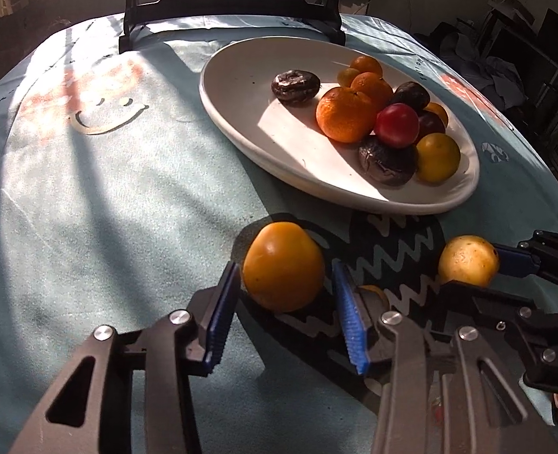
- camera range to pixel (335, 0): 0.33 metres
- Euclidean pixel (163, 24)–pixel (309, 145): 0.39 metres
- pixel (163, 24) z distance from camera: 0.33 metres
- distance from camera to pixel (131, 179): 0.15 metres
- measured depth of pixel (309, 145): 0.19 metres
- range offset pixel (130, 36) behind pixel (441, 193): 0.09 metres
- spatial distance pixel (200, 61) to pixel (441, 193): 0.28 metres
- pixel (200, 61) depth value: 0.25 metres
